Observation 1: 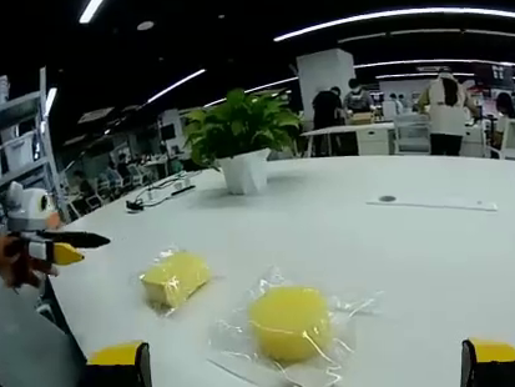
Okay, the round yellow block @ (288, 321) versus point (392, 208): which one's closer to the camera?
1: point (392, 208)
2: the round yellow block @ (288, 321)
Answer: 2
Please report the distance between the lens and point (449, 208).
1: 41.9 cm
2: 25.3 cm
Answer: 1
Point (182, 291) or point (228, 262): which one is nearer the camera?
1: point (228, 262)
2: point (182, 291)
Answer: 2
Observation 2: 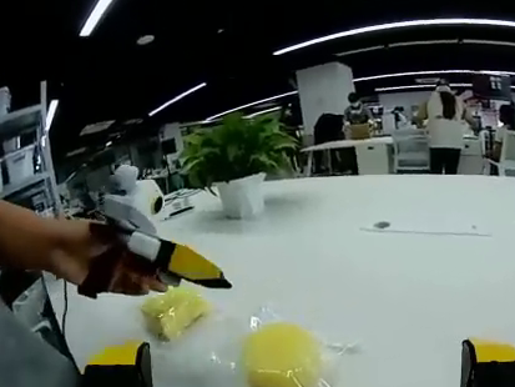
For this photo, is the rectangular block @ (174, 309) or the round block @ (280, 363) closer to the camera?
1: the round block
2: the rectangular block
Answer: 1
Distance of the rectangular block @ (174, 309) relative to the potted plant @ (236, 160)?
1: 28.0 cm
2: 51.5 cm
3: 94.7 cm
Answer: 2
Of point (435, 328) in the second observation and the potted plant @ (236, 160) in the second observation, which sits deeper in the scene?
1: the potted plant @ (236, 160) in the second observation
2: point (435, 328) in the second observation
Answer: 1
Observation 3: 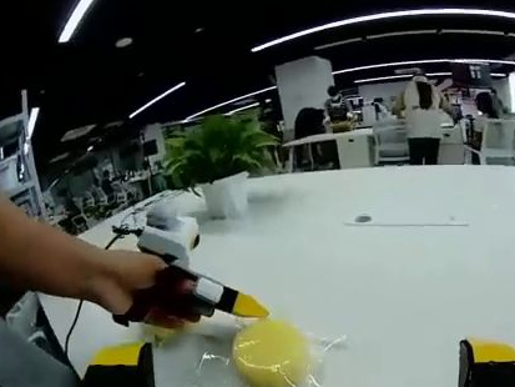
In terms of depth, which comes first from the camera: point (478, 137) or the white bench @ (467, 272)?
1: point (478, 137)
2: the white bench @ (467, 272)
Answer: 2
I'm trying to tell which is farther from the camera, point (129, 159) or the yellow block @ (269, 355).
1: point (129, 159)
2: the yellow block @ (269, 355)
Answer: 1
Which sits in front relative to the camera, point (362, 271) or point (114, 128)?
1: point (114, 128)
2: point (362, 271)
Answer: 2
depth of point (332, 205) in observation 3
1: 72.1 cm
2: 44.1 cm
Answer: 1
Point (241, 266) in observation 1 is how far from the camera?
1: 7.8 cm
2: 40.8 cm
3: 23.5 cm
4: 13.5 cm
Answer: 2
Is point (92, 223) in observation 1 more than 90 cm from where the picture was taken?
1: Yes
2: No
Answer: 1
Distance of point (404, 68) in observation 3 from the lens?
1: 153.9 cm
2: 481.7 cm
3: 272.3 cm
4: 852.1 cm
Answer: 2
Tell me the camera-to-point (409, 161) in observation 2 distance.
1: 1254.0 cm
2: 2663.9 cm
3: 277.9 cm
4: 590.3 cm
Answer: 3
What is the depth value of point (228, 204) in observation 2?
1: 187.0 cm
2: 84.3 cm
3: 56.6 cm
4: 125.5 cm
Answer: 2
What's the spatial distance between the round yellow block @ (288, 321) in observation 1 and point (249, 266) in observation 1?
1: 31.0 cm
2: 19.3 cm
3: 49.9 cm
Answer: 2
